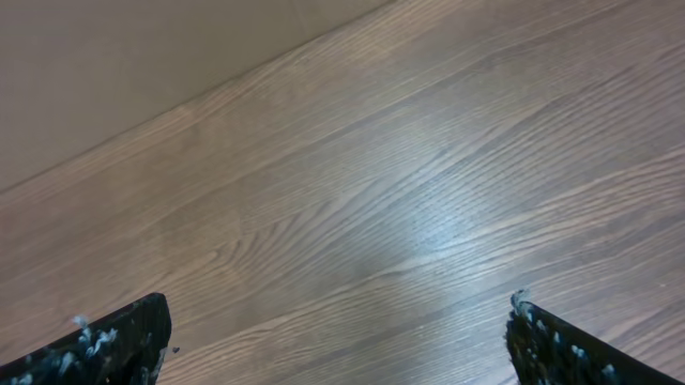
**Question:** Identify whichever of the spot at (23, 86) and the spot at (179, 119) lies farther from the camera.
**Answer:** The spot at (179, 119)

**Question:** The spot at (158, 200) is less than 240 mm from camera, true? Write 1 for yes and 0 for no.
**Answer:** 0

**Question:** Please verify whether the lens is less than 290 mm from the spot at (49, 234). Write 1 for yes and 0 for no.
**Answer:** 0

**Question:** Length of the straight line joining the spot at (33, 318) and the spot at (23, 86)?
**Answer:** 365 mm

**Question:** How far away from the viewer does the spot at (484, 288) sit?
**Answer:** 443 mm

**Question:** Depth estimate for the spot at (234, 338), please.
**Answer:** 487 mm

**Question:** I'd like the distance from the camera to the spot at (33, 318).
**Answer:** 552 mm

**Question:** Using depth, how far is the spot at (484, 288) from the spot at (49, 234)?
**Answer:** 690 mm

